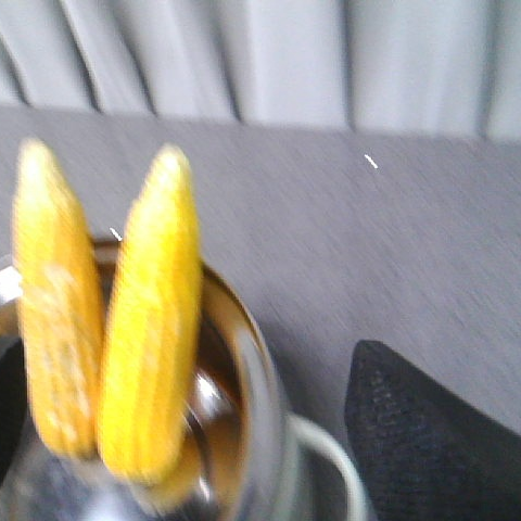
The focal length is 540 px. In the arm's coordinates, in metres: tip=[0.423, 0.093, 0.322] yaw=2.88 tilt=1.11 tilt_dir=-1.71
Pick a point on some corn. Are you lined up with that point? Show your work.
Corn: pixel (60, 303)
Going straight down, the gripper lands: below the image
Gap right in the image ~ -0.106 m
Gap up in the image ~ 0.124 m
Image right, in the arm's axes = (cos(yaw), sin(yaw)) = (cos(2.88), sin(2.88)) = (-0.966, 0.259)
Image up, in the arm's axes = (-sin(yaw), cos(yaw)) = (-0.259, -0.966)
Move = gap right * image right + gap up * image up = -0.106 * (-0.966, 0.259) + 0.124 * (-0.259, -0.966) = (0.070, -0.147) m
Target = tip + move = (0.423, 0.093) + (0.070, -0.147) = (0.493, -0.054) m
Length of the move = sqrt(0.070**2 + (-0.147)**2) = 0.163 m
Lined up (within 0.02 m)? 0.163 >= 0.02, so no
